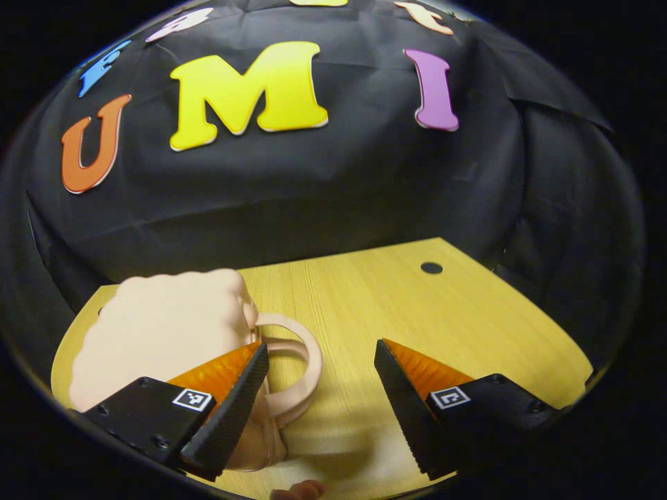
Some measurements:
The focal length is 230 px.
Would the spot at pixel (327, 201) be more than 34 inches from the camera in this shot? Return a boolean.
False
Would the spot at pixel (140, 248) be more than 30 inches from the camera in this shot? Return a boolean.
False
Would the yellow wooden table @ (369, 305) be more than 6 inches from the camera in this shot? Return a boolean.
True
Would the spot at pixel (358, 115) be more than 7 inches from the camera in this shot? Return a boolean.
True
